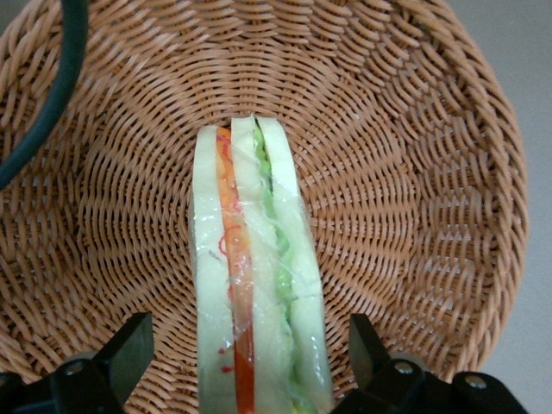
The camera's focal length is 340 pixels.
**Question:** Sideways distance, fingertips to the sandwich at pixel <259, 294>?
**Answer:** 0.2in right

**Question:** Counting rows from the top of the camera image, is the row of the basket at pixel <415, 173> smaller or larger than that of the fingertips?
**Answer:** smaller

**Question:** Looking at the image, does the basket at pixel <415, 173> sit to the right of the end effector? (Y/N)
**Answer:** Y

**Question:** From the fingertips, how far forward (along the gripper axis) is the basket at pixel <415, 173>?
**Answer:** 2.3in

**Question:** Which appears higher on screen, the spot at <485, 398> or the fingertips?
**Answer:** the fingertips

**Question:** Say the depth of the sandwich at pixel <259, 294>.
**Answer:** 5.1in

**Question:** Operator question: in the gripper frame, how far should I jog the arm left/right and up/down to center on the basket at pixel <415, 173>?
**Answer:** 3.9in right / 2.6in up

